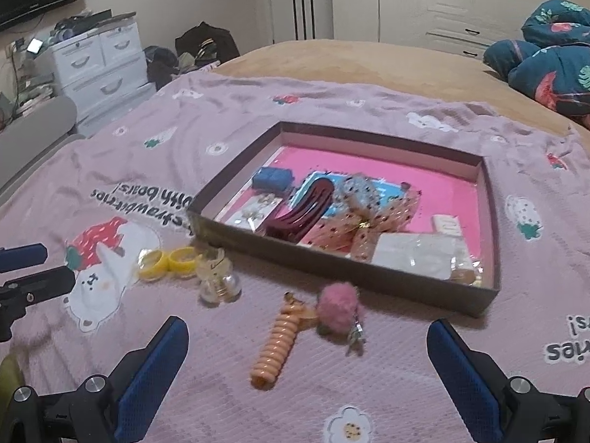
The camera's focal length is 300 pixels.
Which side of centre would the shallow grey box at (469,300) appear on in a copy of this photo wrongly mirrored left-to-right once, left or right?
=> left
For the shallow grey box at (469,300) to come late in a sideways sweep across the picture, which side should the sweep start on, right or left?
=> left
